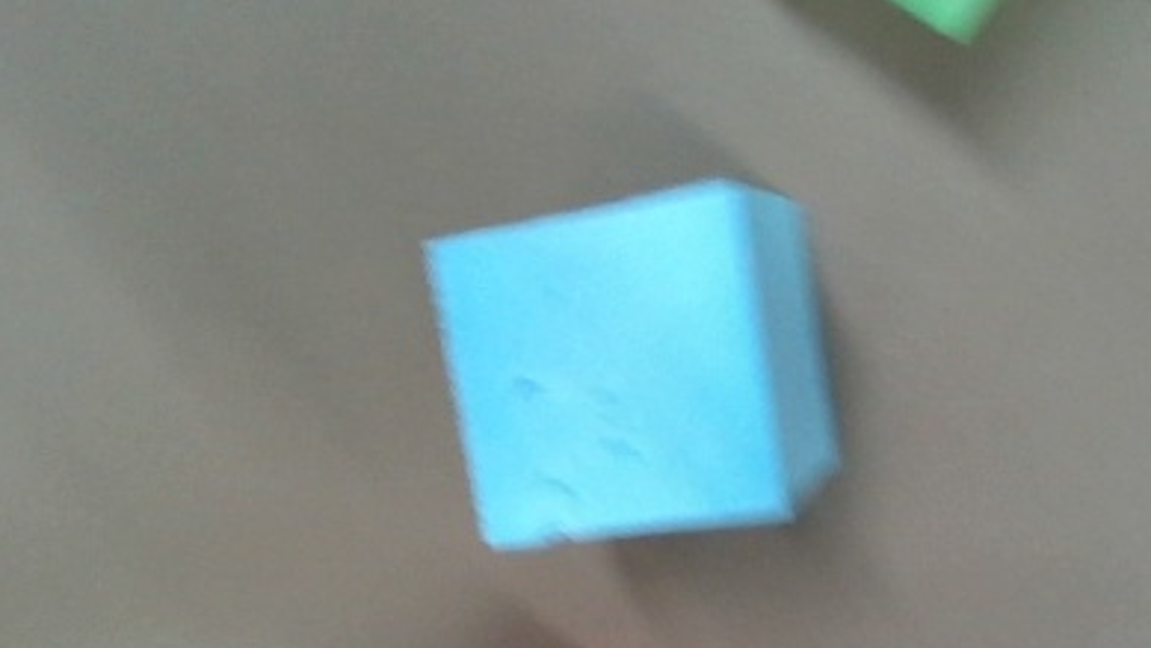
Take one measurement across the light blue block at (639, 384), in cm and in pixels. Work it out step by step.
Real span ≈ 6.0 cm
Endpoints: (610, 204), (664, 531)
Span in pixels = sqrt((664 - 610)^2 + (531 - 204)^2) = 331 px
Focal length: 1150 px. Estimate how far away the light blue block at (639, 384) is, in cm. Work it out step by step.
Depth = focal length * real span / span in pixels = 1150 * 6.0 / 331 = 20.8 cm
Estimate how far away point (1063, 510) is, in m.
0.25
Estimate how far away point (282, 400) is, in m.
0.30
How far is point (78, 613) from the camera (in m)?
0.32
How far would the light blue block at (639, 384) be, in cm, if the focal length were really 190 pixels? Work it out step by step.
Depth = focal length * real span / span in pixels = 190 * 6.0 / 331 = 3.4 cm
